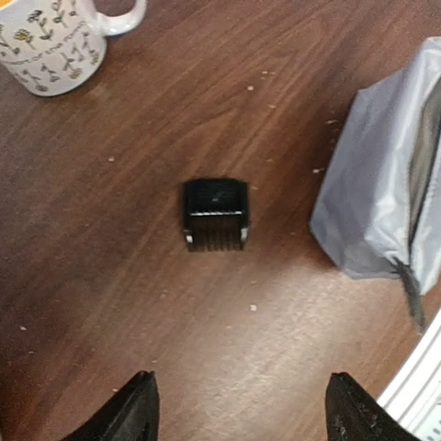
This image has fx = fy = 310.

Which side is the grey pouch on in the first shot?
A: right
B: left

A

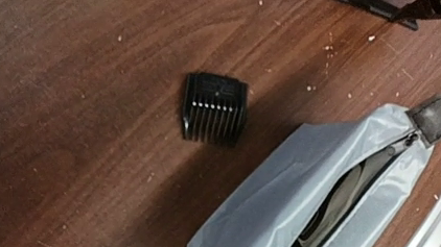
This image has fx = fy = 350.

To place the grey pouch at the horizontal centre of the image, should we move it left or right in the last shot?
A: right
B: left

B

